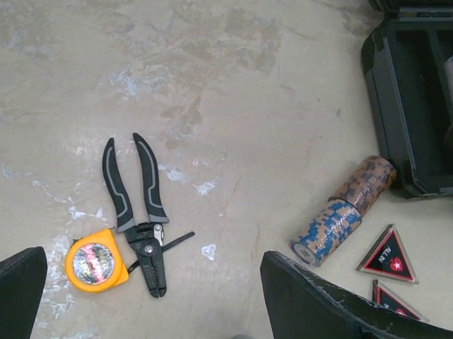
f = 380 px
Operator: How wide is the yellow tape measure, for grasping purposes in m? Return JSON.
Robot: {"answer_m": 0.055}
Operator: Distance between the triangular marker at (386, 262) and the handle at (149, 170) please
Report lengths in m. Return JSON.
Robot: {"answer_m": 0.282}
